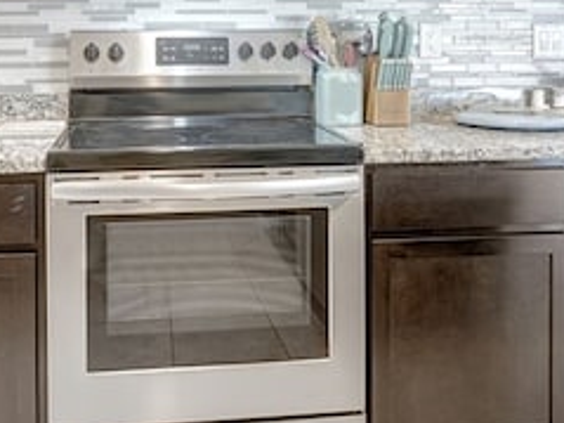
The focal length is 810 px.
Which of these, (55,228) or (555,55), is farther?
(555,55)

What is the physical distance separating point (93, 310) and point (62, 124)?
0.70m

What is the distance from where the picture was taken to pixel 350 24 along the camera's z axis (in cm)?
249

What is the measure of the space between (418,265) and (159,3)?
110 centimetres

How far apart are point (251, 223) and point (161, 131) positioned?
18.5 inches

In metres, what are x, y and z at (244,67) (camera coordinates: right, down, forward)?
(-0.12, -0.44, 2.41)

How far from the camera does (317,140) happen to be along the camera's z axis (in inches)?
78.8

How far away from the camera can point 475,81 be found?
2.66 meters

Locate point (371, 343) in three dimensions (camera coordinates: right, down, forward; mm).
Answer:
(212, 311, 2035)

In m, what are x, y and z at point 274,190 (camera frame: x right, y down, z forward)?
(-0.02, -0.05, 1.89)

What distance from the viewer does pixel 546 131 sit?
2.31 metres

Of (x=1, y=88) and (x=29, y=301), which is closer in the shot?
(x=29, y=301)

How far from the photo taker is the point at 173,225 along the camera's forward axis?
1882 mm

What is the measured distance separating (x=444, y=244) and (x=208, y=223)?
58 centimetres

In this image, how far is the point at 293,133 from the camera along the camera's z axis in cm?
216

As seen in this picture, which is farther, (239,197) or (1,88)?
(1,88)

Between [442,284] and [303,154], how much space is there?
0.48 meters

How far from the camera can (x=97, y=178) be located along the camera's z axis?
5.93 feet

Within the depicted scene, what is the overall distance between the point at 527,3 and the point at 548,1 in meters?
0.08

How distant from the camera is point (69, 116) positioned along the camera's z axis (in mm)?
2341

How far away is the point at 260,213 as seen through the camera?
192cm
